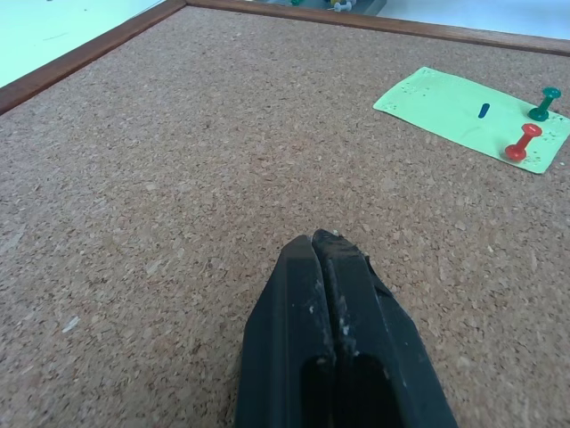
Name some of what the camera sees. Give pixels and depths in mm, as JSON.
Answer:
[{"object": "pushpins", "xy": [529, 127], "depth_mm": 126}]

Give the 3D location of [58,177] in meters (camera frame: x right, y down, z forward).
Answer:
(-0.089, -0.014, 0.133)

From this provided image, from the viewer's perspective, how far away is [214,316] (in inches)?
3.75

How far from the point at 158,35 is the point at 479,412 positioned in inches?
9.94

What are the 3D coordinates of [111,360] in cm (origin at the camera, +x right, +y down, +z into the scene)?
(-4.5, 3.7, 8.8)

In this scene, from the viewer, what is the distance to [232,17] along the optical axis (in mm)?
243

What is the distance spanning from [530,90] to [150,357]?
20.4 centimetres

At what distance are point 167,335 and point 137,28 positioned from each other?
0.218 metres

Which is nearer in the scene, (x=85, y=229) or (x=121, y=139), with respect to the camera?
(x=85, y=229)

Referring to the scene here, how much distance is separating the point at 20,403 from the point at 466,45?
260 mm

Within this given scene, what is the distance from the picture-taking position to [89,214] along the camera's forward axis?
0.120 metres

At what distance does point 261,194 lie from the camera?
125 millimetres

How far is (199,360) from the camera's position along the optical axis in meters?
0.088

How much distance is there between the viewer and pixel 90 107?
166 millimetres

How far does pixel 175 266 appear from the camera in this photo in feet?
0.348

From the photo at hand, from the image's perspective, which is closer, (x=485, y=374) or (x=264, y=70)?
(x=485, y=374)

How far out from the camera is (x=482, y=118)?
0.156 m

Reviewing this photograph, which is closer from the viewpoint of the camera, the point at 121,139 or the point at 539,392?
the point at 539,392
